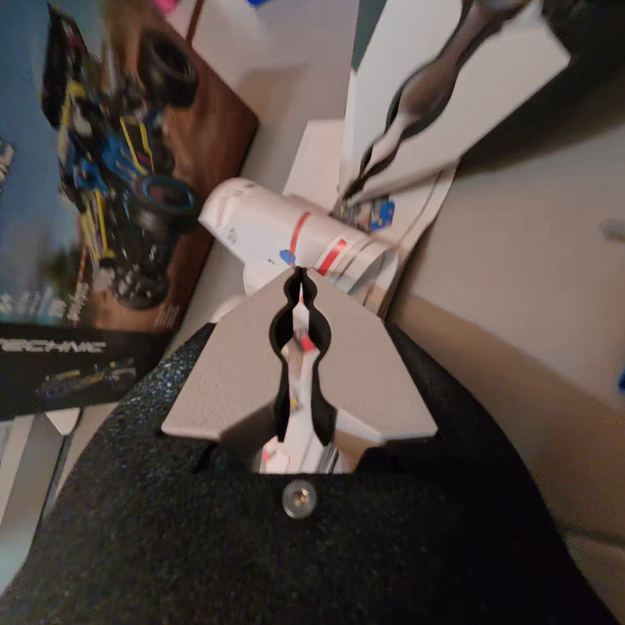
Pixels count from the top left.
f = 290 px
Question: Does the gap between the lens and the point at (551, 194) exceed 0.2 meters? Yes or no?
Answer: No.

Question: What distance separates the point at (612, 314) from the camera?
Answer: About 11.4 centimeters.

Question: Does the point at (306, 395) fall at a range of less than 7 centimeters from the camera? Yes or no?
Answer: No.

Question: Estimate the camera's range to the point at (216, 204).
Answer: About 15.8 centimeters.

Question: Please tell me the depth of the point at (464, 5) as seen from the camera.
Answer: About 9.1 centimeters.

